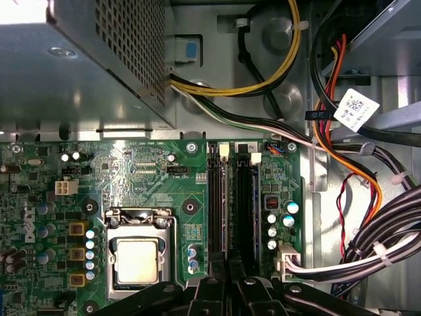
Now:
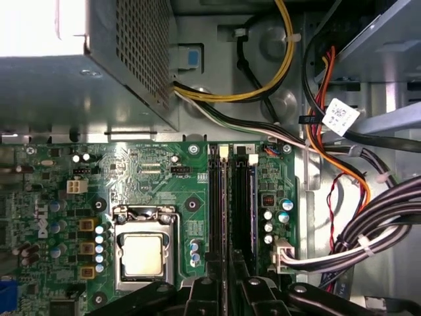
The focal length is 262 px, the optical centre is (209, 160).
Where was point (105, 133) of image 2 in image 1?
[97, 130]
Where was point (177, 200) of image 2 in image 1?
[173, 202]
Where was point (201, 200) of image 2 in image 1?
[200, 202]
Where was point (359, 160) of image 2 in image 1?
[371, 159]
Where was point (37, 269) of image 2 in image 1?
[23, 276]
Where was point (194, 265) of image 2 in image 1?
[192, 272]
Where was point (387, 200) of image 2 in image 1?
[404, 204]
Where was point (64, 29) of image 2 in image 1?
out of view
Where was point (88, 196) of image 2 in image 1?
[78, 198]
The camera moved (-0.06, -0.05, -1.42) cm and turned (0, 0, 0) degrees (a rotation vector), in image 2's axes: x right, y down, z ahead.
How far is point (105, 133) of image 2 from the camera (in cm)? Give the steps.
Match in image 1: (97, 130)
Lens distortion: small
Without the rotation = (97, 130) rotated by (0, 0, 0) degrees = (97, 130)
Disparity in x = 97 - 105 = -8 px, too small to triangulate
Depth ≈ 21.4 cm
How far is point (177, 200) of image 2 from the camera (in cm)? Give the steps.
Match in image 1: (173, 202)
Lens distortion: small
Without the rotation = (173, 202) rotated by (0, 0, 0) degrees = (173, 202)
Disparity in x = 173 - 177 = -4 px, too small to triangulate
Depth ≈ 20.5 cm
